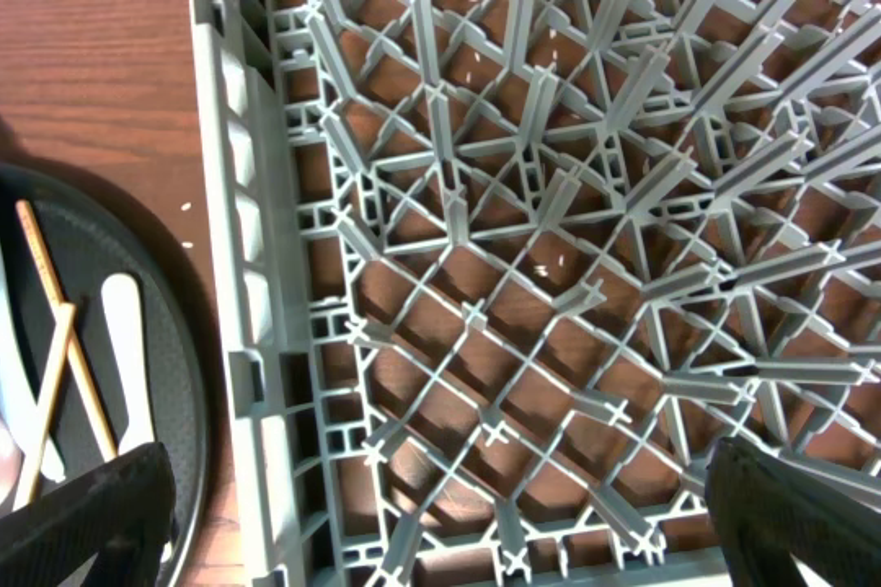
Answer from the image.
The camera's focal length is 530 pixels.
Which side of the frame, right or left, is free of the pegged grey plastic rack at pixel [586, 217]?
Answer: Left
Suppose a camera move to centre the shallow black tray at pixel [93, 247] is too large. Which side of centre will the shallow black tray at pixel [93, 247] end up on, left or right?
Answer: Right
